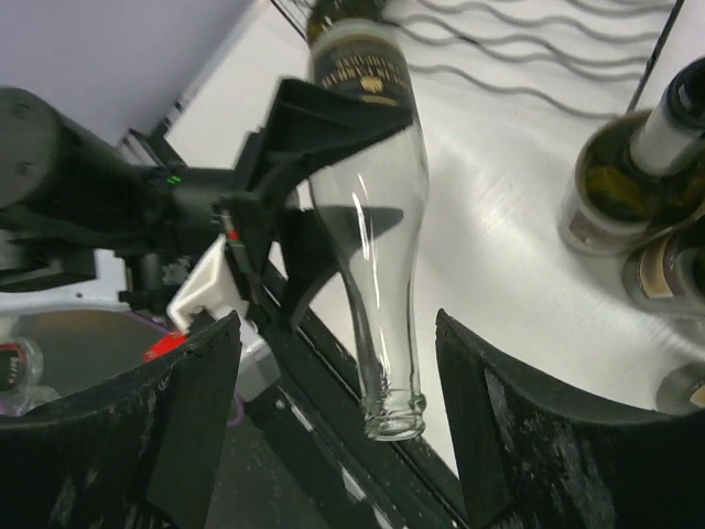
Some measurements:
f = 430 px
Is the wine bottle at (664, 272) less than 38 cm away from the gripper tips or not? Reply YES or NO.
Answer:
YES
